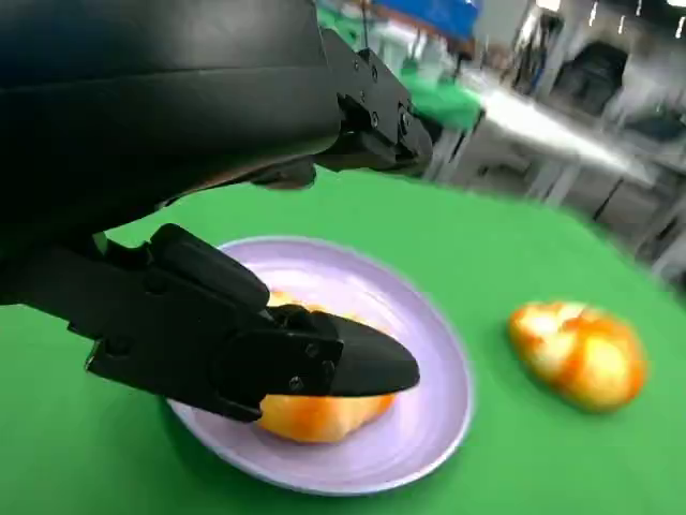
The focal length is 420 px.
How far is the surface at 555,137 from me, looking through this camera? In centimetres, please.
113.2 cm

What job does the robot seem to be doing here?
Moving bread onto or off a plate

Quick one: depth of the plate at 417,322? In centimetres, please.
31.6 cm

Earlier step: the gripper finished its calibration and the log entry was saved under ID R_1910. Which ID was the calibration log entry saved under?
The calibration log entry was saved under ID R_1910.

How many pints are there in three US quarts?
There are six US pints in three US quarts.

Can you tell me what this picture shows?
A black robotic gripper hovers over a light purple plate holding a bread roll, with another roll beside it on a green surface and a blurry workspace behind.

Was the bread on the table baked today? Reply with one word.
Unknown

